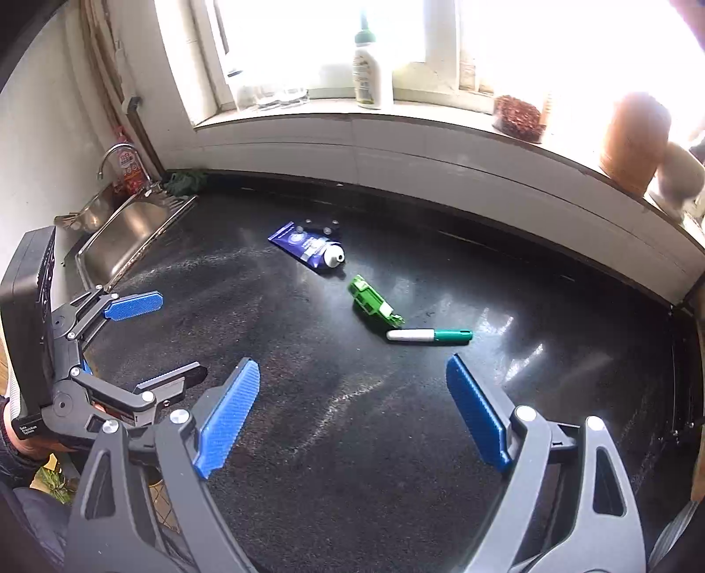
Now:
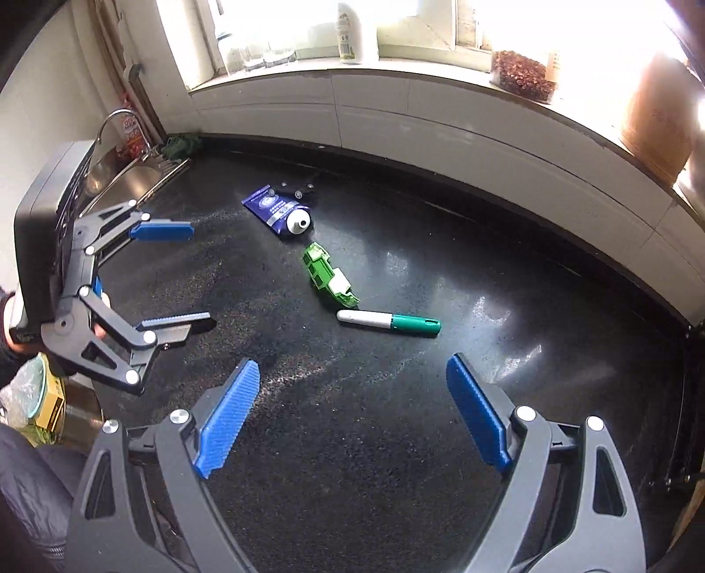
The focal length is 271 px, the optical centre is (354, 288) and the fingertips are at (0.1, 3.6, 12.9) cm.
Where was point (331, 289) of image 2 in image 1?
[382, 314]
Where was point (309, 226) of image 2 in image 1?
[344, 260]
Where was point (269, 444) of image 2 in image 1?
[343, 454]
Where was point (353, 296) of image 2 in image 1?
[400, 318]
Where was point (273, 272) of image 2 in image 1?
[318, 303]
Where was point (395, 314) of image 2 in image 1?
[436, 329]
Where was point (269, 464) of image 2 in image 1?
[330, 473]
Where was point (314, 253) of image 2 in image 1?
[359, 284]
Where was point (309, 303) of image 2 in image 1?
[358, 328]
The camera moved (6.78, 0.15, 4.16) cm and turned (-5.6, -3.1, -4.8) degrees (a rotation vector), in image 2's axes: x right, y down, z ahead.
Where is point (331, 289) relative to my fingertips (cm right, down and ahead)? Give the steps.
In image 1: (382, 314)
Lens distortion: small
With the camera's turn undone = (382, 314) rotated by (5.6, 3.1, 4.8) degrees = (396, 290)
Shift in x = 396 − 331 = 65 px
Pixels from centre = 396 − 354 = 42 px
Depth = (focal length × move right − pixels from centre × move ahead) / shift = (271 × 6.78 − 42 × 4.16) / 65 = (1837.38 − 174.72) / 65 = 1662.66 / 65 = 25.6 cm
Right of the camera = (x − centre x) × depth / focal length = (331 − 354) × 25.6 / 271 = -2.2 cm
Down from the camera = (y − centre y) × depth / focal length = (289 − 288) × 25.6 / 271 = 0.1 cm
Offset = (right, down, depth) − fingertips = (-2.2, 0.1, 25.6) − (0.1, 3.6, 12.9) = (-2.3, -3.5, 12.7) cm
If I closed now, would that point be between the fingertips? no
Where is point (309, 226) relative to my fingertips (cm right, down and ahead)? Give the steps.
In image 1: (344, 260)
Lens distortion: small
With the camera's turn undone = (344, 260) rotated by (5.6, 3.1, 4.8) degrees = (362, 233)
Shift in x = 362 − 309 = 53 px
Pixels from centre = 362 − 354 = 8 px
Depth = (focal length × move right − pixels from centre × move ahead) / shift = (271 × 6.78 − 8 × 4.16) / 53 = (1837.38 − 33.28) / 53 = 1804.1 / 53 = 34.0 cm
Right of the camera ≈ -5.9 cm
Down from the camera ≈ -8.1 cm
Offset = (right, down, depth) − fingertips = (-5.9, -8.1, 34.0) − (0.1, 3.6, 12.9) = (-6.0, -11.7, 21.1) cm
If I closed now, would that point be between the fingertips? no
